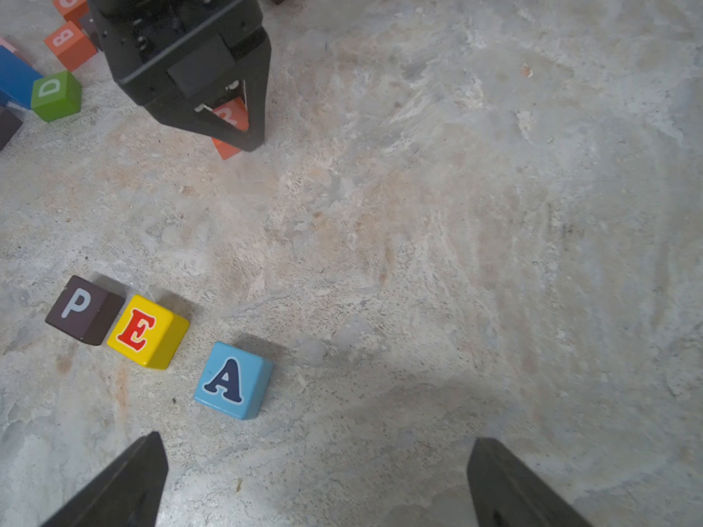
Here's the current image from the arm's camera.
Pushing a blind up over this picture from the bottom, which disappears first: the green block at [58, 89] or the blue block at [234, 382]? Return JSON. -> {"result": "the blue block"}
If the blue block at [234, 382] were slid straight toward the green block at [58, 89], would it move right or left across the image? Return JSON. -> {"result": "left"}
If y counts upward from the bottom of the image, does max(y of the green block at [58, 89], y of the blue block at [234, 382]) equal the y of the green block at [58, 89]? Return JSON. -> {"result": "yes"}
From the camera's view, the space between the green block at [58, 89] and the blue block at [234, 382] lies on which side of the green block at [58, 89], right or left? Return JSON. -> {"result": "right"}
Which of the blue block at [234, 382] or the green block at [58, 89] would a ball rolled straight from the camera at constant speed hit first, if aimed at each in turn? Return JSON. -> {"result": "the blue block"}
